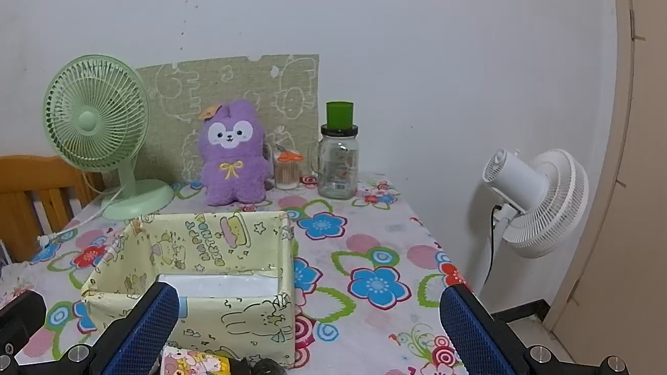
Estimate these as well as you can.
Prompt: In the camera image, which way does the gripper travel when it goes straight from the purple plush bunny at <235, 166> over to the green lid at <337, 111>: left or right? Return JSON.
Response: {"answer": "right"}

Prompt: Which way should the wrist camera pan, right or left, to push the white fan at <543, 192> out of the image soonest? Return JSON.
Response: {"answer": "left"}

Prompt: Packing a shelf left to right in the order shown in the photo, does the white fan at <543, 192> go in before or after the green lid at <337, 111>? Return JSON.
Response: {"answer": "after"}

